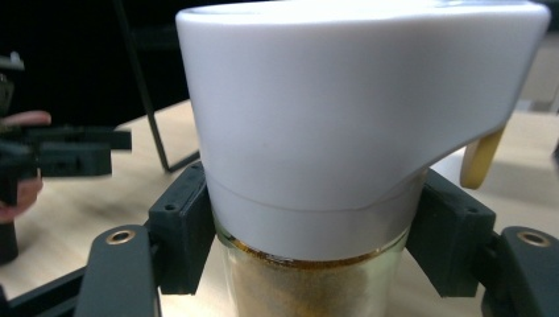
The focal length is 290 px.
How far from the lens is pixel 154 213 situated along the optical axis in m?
0.071

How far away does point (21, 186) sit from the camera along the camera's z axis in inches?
8.34

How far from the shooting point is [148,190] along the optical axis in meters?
0.303

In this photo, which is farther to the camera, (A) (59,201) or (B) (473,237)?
(A) (59,201)

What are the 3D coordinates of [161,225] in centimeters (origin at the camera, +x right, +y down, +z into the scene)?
(-2.9, 1.7, 7.1)

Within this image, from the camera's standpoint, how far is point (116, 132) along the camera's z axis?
26.9 cm

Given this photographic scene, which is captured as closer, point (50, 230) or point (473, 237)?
point (473, 237)

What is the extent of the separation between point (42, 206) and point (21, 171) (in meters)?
0.137

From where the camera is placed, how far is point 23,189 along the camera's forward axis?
0.213 m

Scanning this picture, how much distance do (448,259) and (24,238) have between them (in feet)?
1.041

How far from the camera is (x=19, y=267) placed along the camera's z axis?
0.708 feet

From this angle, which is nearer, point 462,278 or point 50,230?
point 462,278

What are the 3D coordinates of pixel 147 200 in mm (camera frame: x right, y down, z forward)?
(-133, 42, 288)

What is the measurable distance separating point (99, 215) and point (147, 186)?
5.4 cm

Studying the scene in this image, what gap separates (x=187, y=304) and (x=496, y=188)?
290 millimetres

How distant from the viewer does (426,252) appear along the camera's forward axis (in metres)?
0.081

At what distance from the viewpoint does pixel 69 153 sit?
0.190 meters

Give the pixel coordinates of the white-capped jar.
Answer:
(310, 198)
